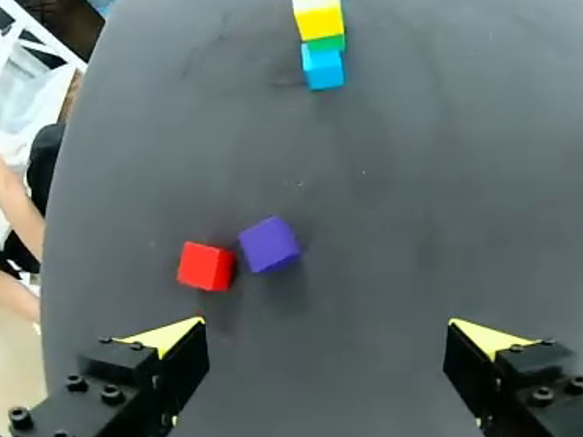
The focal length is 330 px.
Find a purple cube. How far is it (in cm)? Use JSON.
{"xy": [269, 244], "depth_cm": 22.2}
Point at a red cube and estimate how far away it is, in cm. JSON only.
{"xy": [206, 266], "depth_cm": 22.6}
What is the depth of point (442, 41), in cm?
27.5
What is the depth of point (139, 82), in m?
0.311
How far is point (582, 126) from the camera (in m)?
0.238
